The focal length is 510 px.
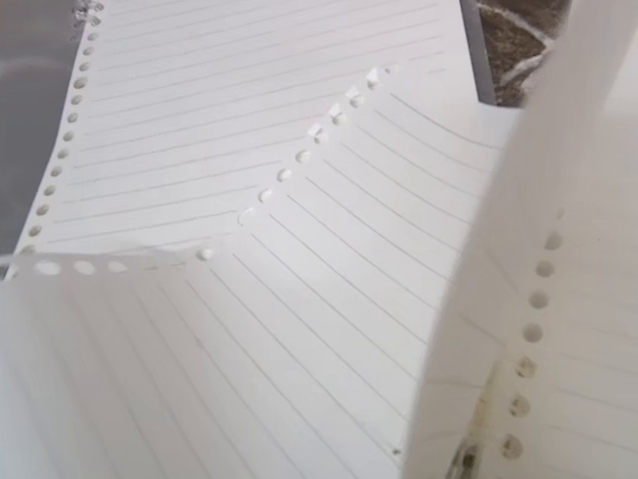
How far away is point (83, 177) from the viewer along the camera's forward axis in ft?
0.750

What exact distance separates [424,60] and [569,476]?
14.9cm

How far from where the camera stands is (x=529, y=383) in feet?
0.420

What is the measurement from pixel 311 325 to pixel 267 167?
6.9 cm

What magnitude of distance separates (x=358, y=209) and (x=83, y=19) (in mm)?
207

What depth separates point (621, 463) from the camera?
4.39 inches

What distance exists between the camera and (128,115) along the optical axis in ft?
0.792

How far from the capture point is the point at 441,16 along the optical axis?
21.4 cm

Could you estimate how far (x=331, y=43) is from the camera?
22.5cm

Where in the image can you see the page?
[155,431]

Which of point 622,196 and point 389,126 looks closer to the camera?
point 622,196

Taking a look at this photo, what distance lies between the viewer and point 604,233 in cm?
14.0

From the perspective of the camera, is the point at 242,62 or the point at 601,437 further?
the point at 242,62

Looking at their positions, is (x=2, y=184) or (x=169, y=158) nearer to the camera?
(x=169, y=158)

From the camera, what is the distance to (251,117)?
0.705 feet

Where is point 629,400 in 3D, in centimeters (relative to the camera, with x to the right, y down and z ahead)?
(7.9, 3.8, 11.8)

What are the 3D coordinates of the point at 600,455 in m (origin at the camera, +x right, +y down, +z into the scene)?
(0.070, 0.050, 0.114)

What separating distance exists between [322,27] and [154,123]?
0.265 feet
